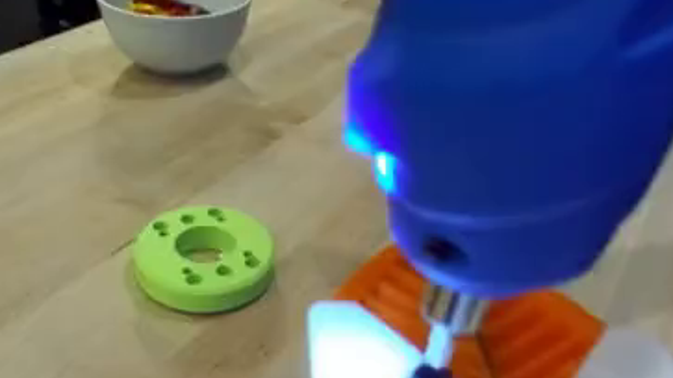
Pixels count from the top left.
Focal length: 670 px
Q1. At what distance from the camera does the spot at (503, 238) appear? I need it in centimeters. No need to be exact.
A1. The depth is 10 cm.

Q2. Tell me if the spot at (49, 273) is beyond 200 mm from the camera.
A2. Yes.

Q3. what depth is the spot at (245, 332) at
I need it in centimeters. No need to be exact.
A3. It's about 39 cm away.

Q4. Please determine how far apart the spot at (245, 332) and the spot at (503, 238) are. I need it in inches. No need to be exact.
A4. About 12 in apart.

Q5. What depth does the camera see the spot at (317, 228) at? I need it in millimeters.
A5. Close to 480 mm.

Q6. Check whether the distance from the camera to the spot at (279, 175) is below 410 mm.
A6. No.

